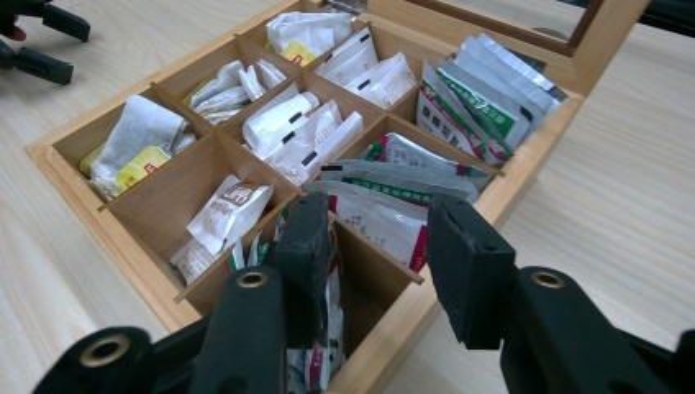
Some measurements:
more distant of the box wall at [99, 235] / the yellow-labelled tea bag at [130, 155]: the yellow-labelled tea bag
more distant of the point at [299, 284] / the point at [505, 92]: the point at [505, 92]
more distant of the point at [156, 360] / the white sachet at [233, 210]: the white sachet at [233, 210]
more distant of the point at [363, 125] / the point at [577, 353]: the point at [363, 125]
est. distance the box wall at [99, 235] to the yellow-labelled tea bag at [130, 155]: 2.6 in
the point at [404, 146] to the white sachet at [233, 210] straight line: 3.8 in
